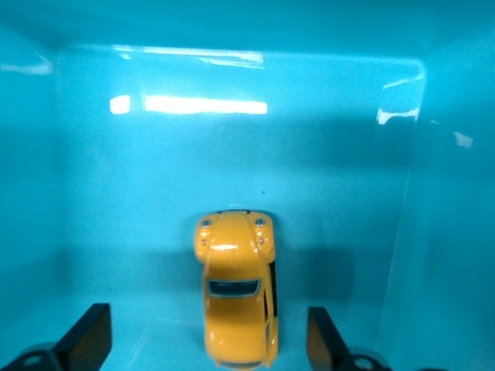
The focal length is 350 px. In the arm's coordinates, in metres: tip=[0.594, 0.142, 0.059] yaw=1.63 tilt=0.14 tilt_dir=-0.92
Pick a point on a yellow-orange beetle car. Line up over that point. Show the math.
Yellow-orange beetle car: at (235, 253)
Where the gripper would land: (219, 300)
Error right in the image ≈ 0.010 m
Error up in the image ≈ 0.026 m
Image right, in the arm's axes = (cos(yaw), sin(yaw)) = (cos(1.63), sin(1.63)) = (-0.059, 0.998)
Image up, in the arm's axes = (-sin(yaw), cos(yaw)) = (-0.998, -0.059)
Move = error right * image right + error up * image up = 0.010 * (-0.059, 0.998) + 0.026 * (-0.998, -0.059) = (-0.027, 0.008) m
New position = tip + move = (0.594, 0.142) + (-0.027, 0.008) = (0.567, 0.150) m
Distance to move = sqrt((-0.027)^2 + 0.008^2) = 0.028 m
Lined up to begin with (within 0.02 m)? 0.028 >= 0.02, so no
